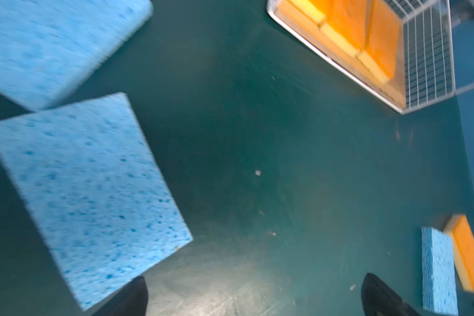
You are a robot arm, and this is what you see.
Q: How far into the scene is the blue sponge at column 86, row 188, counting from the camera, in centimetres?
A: 14 centimetres
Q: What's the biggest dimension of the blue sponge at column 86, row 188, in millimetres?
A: 118 millimetres
